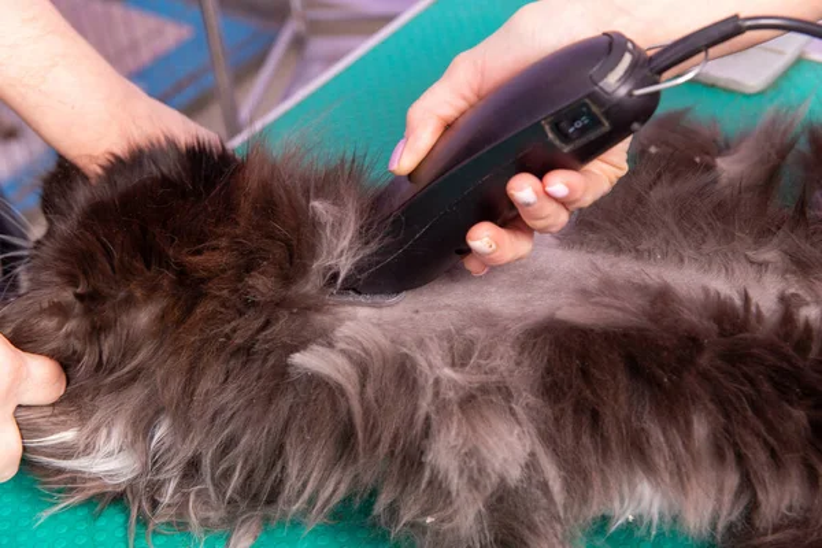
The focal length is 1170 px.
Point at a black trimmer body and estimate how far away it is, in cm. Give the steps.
Pixel: (507, 148)
Edges: (343, 288), (641, 50)
Size in the image = √((641 − 343)² + (288 − 50)²) = 381 px
Real size ≈ 16.5 cm
Depth = focal length × real size / size in the image = 1170 × 16.5 / 381 = 50.7 cm
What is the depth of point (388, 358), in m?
0.54
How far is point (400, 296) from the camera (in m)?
0.57
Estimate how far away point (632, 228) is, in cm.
58.8
